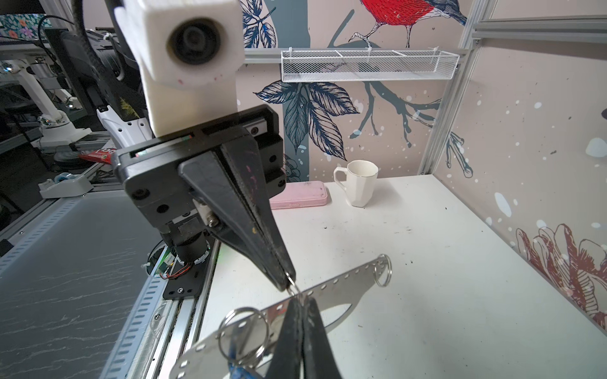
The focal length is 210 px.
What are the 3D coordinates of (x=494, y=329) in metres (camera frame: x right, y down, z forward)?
(0.340, 0.238, 0.377)

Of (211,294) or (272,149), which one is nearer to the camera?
(272,149)

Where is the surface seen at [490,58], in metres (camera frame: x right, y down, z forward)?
(0.507, -0.323, 0.574)

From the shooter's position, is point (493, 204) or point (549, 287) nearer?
point (549, 287)

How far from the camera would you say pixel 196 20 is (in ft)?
0.233

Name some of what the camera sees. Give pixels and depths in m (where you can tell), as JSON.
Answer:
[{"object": "blue tag", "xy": [239, 370]}, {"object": "larger ring", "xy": [242, 330]}, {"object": "red packet", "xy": [101, 153], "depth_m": 0.808}]

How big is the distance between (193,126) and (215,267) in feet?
1.414

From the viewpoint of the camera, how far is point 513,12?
509mm

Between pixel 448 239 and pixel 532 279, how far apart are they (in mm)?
159

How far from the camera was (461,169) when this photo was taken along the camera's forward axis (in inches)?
27.10

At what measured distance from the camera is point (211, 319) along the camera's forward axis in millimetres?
393

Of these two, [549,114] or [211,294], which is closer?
[211,294]

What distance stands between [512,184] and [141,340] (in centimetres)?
86.9

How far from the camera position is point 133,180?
0.106 m

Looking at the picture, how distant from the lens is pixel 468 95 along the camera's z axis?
649 millimetres

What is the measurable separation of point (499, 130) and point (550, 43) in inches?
7.30

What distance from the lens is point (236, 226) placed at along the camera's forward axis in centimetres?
11.1

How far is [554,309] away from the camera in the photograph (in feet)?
1.321
